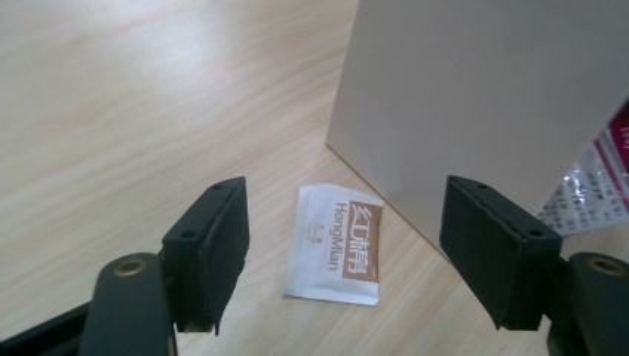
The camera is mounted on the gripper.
At what distance from the camera does the point at column 537, row 289 appear? Roughly is fine. Use a full sentence.
Answer:
The z-distance from the camera to the point at column 537, row 289 is 68 millimeters.
Tell me the distance between the camera and the point at column 441, row 177. Roughly is fine. Use a full sentence.
Answer:
Measured from the camera, the point at column 441, row 177 is 154 millimeters away.
what's the real distance the counter near column 135, row 111 to the small white packet near column 338, row 245
Roughly is fine. Use a full sentence.
Answer:
In the real scene, the counter near column 135, row 111 and the small white packet near column 338, row 245 are separated by 156 millimeters, point to point.
Taking 350 millimeters as the threshold, is the small white packet near column 338, row 245 beyond it from the camera? Answer yes or no.
Answer:
No
which one closer to camera, the point at column 386, row 187 or the point at column 502, row 30? Use a full sentence.
Answer:
Comparing the point at column 386, row 187 and the point at column 502, row 30, the smaller distance from the camera belongs to the point at column 502, row 30.
how far away is the counter near column 135, row 111 from the camera in this shot
Roughly is fine. Use a full sentence.
Answer:
Relative to the camera, the counter near column 135, row 111 sits at a depth of 208 millimeters.
